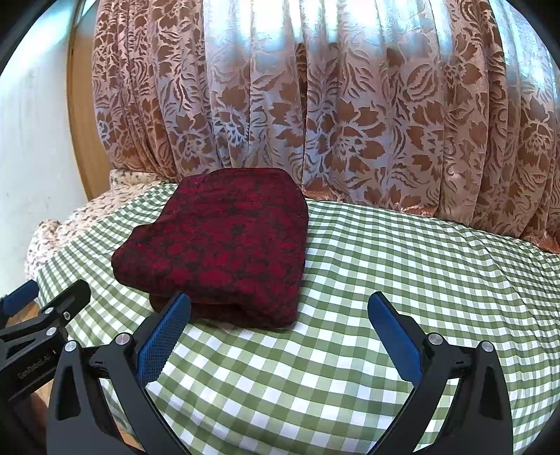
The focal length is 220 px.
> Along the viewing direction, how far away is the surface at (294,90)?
Close to 15.4 in.
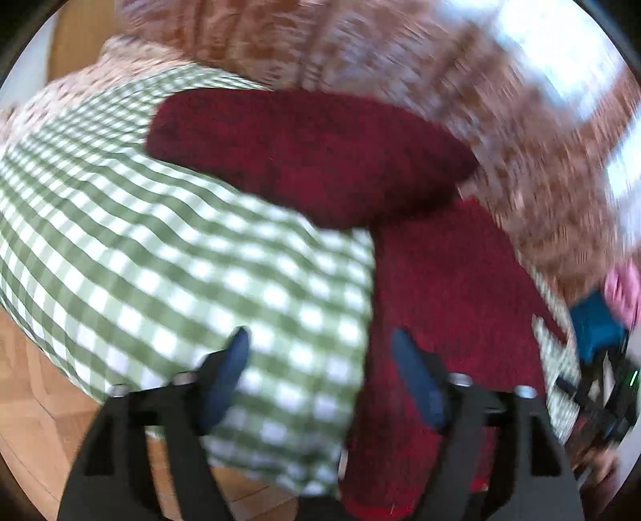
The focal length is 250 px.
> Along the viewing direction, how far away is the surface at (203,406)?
Close to 2.5 in.
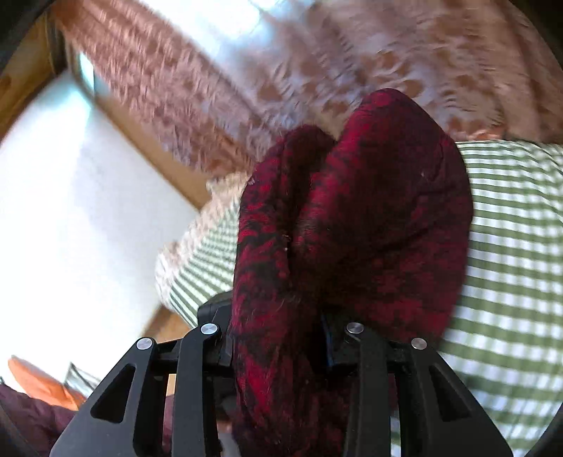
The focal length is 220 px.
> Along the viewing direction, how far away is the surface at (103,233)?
Close to 51.2 in.
